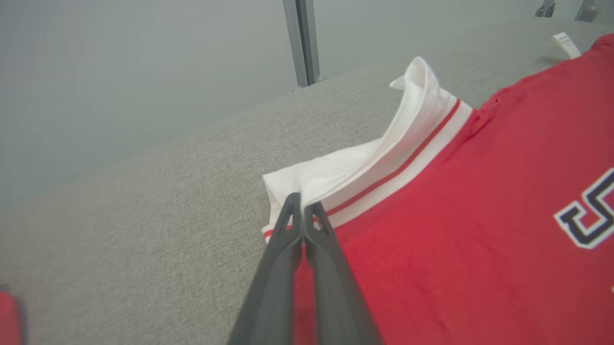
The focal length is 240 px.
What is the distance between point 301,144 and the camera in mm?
202

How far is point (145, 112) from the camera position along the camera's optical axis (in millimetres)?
472

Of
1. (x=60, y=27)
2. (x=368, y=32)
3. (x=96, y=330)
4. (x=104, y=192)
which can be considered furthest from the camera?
(x=368, y=32)

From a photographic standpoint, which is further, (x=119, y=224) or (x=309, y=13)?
(x=309, y=13)

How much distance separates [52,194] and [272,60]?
1.490 feet

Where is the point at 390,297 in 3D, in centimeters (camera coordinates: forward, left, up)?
(10.4, -3.7, -5.1)

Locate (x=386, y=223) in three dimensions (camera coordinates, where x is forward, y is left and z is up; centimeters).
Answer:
(12.9, -4.3, -2.2)

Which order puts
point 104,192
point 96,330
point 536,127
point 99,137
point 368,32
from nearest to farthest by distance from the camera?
point 96,330
point 536,127
point 104,192
point 99,137
point 368,32

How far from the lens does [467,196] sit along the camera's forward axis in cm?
13.2

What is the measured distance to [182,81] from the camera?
469 millimetres

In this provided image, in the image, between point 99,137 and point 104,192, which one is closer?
point 104,192

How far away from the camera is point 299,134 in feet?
0.703

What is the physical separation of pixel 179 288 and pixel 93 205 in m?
0.136

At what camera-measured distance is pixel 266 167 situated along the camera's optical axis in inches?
7.35

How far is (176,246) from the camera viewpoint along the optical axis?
14.7 centimetres

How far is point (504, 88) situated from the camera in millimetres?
207

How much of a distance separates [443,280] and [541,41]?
41.7cm

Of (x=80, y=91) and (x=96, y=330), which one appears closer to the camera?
(x=96, y=330)

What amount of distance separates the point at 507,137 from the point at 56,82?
2.056 ft

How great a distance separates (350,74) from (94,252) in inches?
12.57

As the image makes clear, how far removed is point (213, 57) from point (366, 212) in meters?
0.486

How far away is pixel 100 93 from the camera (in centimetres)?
41.7

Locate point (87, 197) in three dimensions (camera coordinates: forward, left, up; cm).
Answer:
(20.6, 20.2, -1.4)
